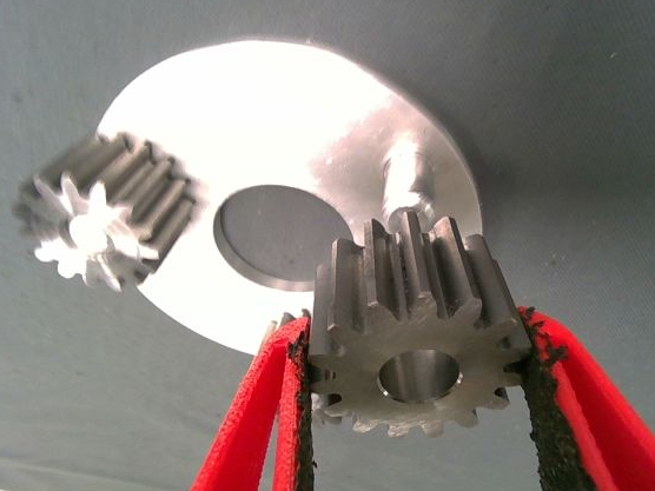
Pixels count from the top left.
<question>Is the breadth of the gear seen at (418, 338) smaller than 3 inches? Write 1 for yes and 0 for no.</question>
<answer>1</answer>
